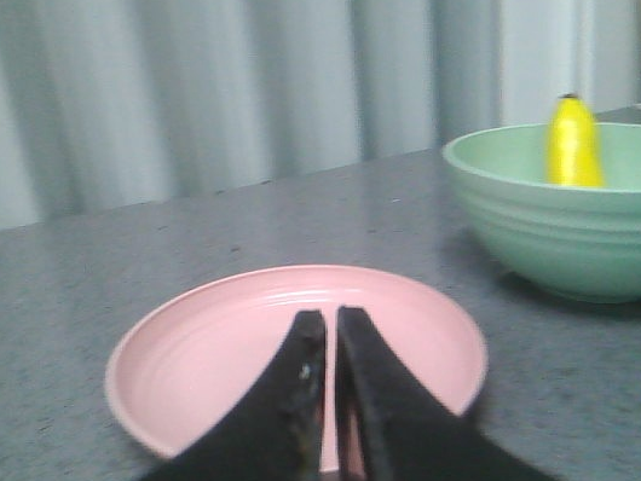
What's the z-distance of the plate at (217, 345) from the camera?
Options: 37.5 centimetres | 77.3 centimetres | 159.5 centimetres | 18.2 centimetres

37.5 centimetres

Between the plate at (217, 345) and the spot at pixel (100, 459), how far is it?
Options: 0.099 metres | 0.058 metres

0.099 metres

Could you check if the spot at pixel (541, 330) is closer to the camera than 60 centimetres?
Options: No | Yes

Yes

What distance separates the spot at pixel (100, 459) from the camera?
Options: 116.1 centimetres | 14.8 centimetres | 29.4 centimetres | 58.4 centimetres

29.4 centimetres

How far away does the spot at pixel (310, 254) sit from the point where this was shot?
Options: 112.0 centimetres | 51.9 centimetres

51.9 centimetres

